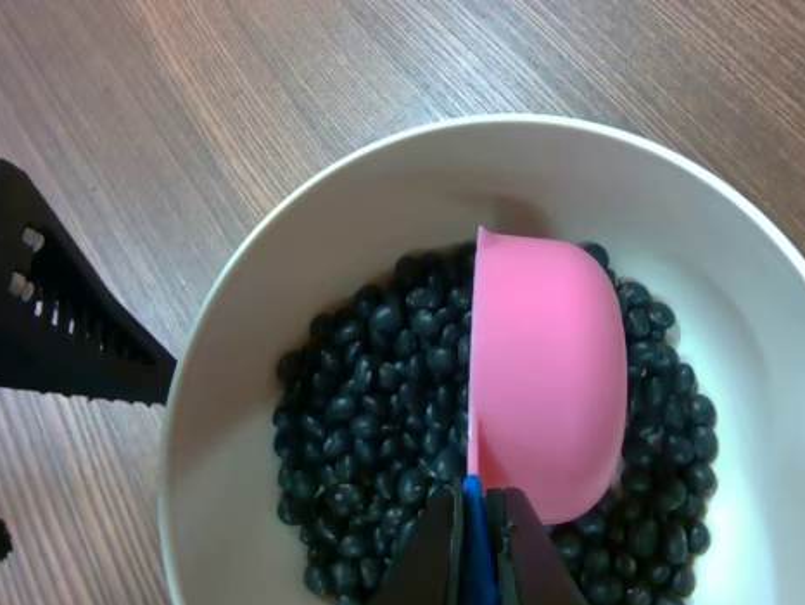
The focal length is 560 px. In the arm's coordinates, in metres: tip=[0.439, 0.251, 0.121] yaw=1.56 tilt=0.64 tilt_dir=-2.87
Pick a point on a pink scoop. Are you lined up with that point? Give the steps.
Pink scoop: pixel (543, 381)
Where the gripper would land if it went straight down: (480, 515)
Gap right in the image ≈ 0.008 m
Gap up in the image ≈ 0.024 m
Image right, in the arm's axes = (cos(yaw), sin(yaw)) = (cos(1.56), sin(1.56)) = (0.011, 1.000)
Image up, in the arm's axes = (-sin(yaw), cos(yaw)) = (-1.000, 0.011)
Move = gap right × image right + gap up × image up = 0.008 × (0.011, 1.000) + 0.024 × (-1.000, 0.011) = (-0.024, 0.008) m
Target = tip + move = (0.439, 0.251) + (-0.024, 0.008) = (0.415, 0.259) m
Distance to move = √((-0.024)² + 0.008²) = 0.025 m
Lined up (within 0.02 m)? 0.025 ≥ 0.02, so no
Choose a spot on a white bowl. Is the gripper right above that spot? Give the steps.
White bowl: pixel (783, 381)
Where the gripper would land if it went straight down: (480, 515)
Gap right in the image ≈ 0.065 m
Gap up in the image ≈ 0.025 m
Image right, in the arm's axes = (cos(yaw), sin(yaw)) = (cos(1.56), sin(1.56)) = (0.011, 1.000)
Image up, in the arm's axes = (-sin(yaw), cos(yaw)) = (-1.000, 0.011)
Move = gap right × image right + gap up × image up = 0.065 × (0.011, 1.000) + 0.025 × (-1.000, 0.011) = (-0.024, 0.065) m
Target = tip + move = (0.439, 0.251) + (-0.024, 0.065) = (0.415, 0.316) m
Distance to move = √((-0.024)² + 0.065²) = 0.069 m
Lined up (within 0.02 m)? 0.069 ≥ 0.02, so no
